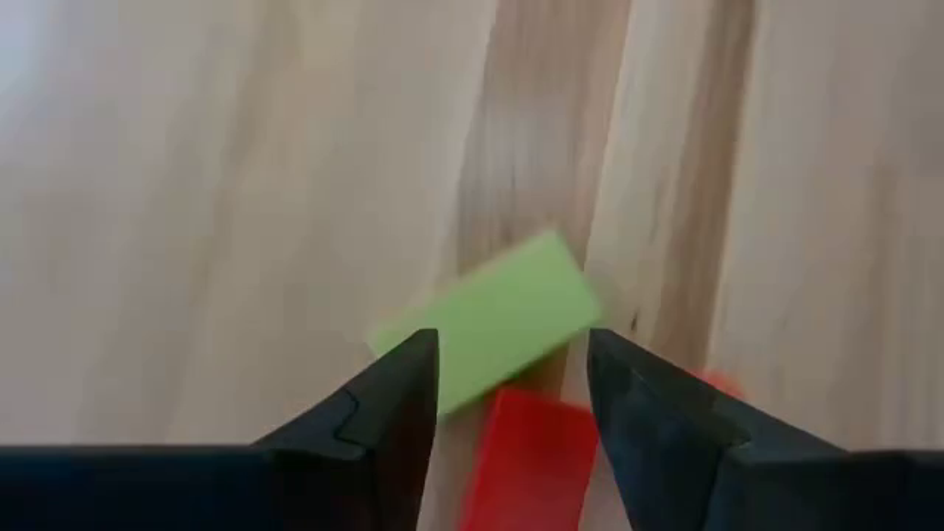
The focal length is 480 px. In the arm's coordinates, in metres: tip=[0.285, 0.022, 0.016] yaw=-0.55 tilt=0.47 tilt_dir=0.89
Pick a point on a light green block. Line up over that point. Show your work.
Light green block: pixel (487, 325)
Spot straight below the gripper: (508, 348)
Error right in the picture ≈ -0.006 m
Error up in the picture ≈ 0.006 m
Picture right, in the arm's axes = (cos(yaw), sin(yaw)) = (cos(-0.55), sin(-0.55)) = (0.853, -0.523)
Picture up, in the arm's axes = (-sin(yaw), cos(yaw)) = (0.523, 0.853)
Move = error right * picture right + error up * picture up = -0.006 * (0.853, -0.523) + 0.006 * (0.523, 0.853) = (-0.002, 0.008) m
New position = tip + move = (0.285, 0.022) + (-0.002, 0.008) = (0.283, 0.030) m
Distance to move = sqrt((-0.002)^2 + 0.008^2) = 0.008 m
Lined up before the move (within 0.02 m)? 0.008 < 0.02, so yes
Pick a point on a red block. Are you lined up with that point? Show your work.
Red block: pixel (539, 443)
Spot straight below the gripper: (508, 348)
Error right in the picture ≈ 0.008 m
Error up in the picture ≈ -0.024 m
Picture right, in the arm's axes = (cos(yaw), sin(yaw)) = (cos(-0.55), sin(-0.55)) = (0.853, -0.523)
Picture up, in the arm's axes = (-sin(yaw), cos(yaw)) = (0.523, 0.853)
Move = error right * picture right + error up * picture up = 0.008 * (0.853, -0.523) + (-0.024) * (0.523, 0.853) = (-0.006, -0.025) m
New position = tip + move = (0.285, 0.022) + (-0.006, -0.025) = (0.279, -0.003) m
Distance to move = sqrt((-0.006)^2 + (-0.025)^2) = 0.026 m
Lined up (within 0.02 m)? 0.026 >= 0.02, so no
